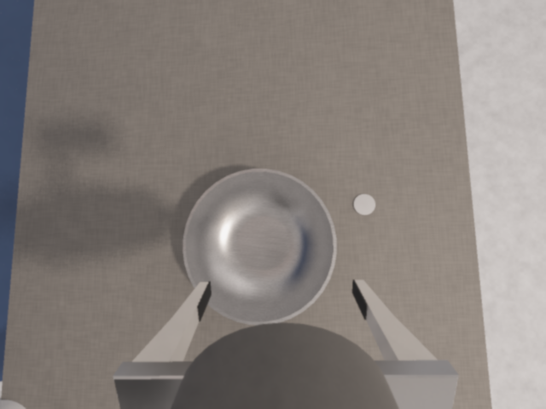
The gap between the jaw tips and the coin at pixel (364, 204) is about 19cm.
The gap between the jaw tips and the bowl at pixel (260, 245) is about 16cm.
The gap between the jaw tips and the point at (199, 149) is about 23cm.
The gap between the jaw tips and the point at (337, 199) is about 19cm.
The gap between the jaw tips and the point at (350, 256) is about 18cm.
